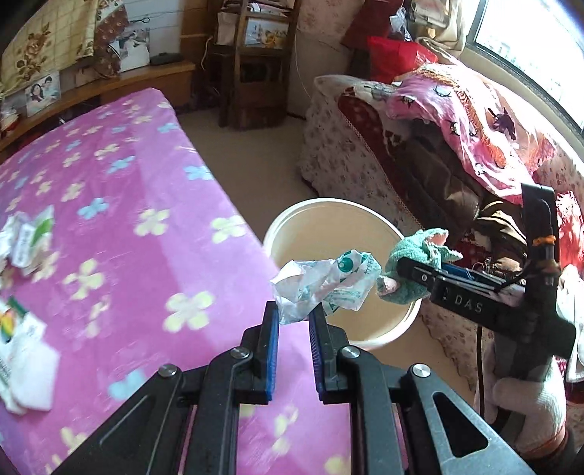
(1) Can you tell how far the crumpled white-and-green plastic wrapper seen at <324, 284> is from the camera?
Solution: About 12.1 cm.
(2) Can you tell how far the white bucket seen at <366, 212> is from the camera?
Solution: About 41.8 cm.
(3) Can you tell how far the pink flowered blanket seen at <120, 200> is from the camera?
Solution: About 21.8 cm.
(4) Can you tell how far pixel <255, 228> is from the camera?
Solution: About 81.3 cm.
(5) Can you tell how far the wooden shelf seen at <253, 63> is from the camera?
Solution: About 105.3 cm.
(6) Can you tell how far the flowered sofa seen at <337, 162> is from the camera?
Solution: About 76.9 cm.
